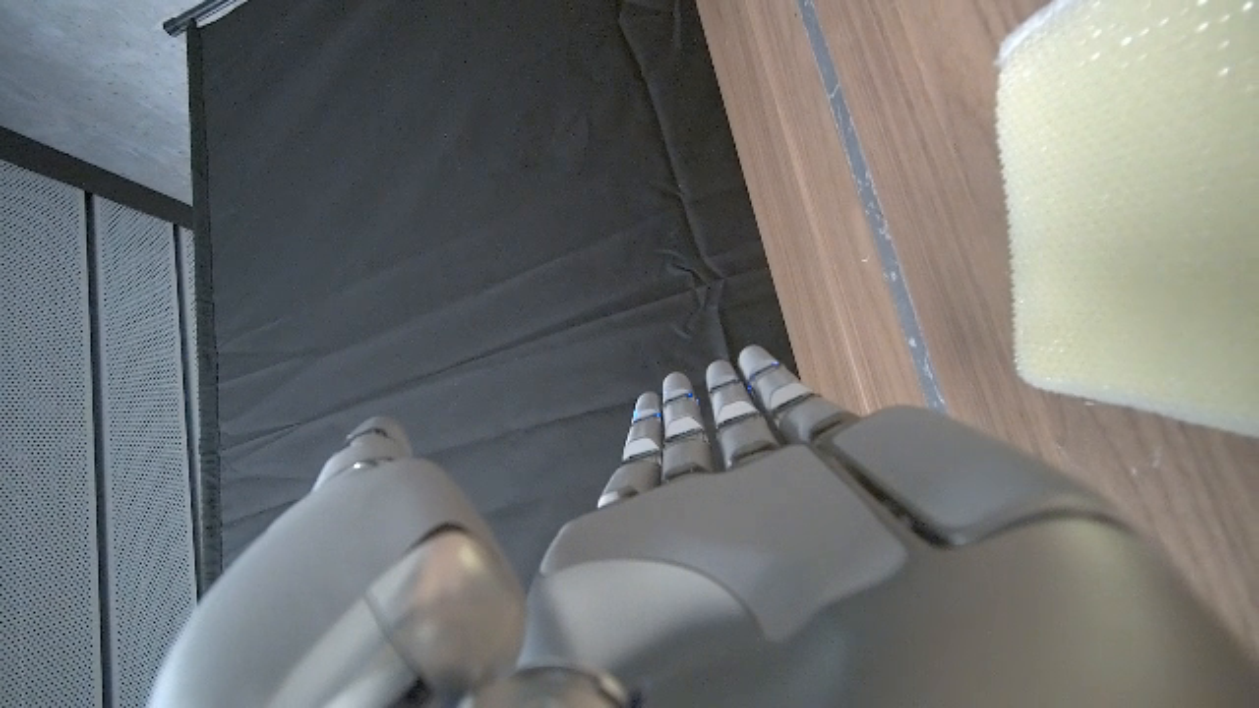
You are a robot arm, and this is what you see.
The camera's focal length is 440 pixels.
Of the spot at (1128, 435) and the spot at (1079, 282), the spot at (1128, 435) is lower.
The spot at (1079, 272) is 0.021 m above the table.
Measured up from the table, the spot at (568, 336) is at 0.266 m.
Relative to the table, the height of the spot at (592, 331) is 0.232 m.
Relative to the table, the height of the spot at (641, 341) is 0.172 m.
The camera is 0.140 m above the table.
